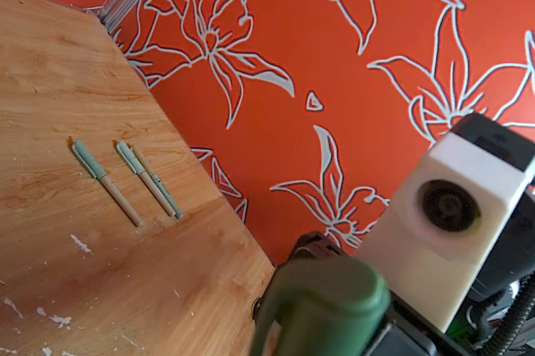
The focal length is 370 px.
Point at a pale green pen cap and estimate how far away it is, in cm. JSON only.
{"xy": [79, 148], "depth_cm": 49.6}
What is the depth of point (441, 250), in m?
0.133
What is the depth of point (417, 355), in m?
0.143
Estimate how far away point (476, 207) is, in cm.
11.7
